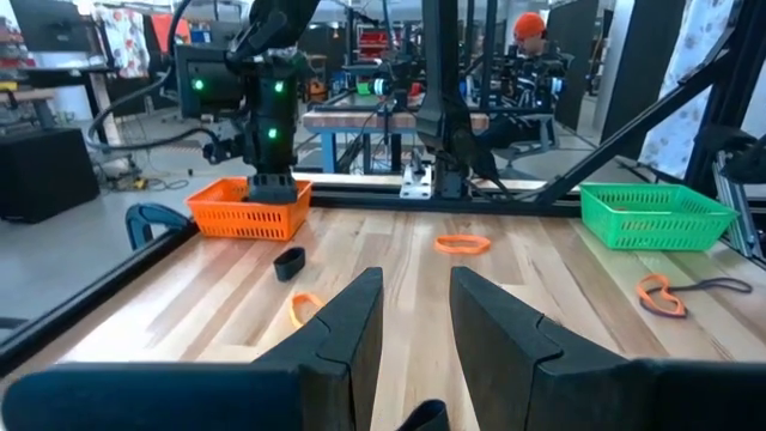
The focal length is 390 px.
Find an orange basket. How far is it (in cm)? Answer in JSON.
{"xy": [230, 217], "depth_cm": 51.8}
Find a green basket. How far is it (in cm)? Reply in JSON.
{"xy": [642, 217], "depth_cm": 47.1}
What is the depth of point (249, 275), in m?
0.448
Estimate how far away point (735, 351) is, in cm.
32.9
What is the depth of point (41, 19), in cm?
336.0
